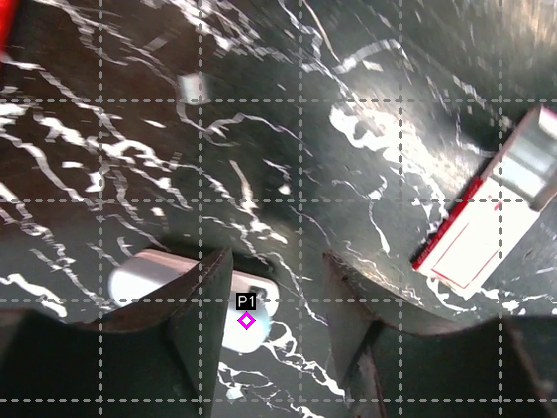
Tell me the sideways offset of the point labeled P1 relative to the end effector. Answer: left by 0.7 inches
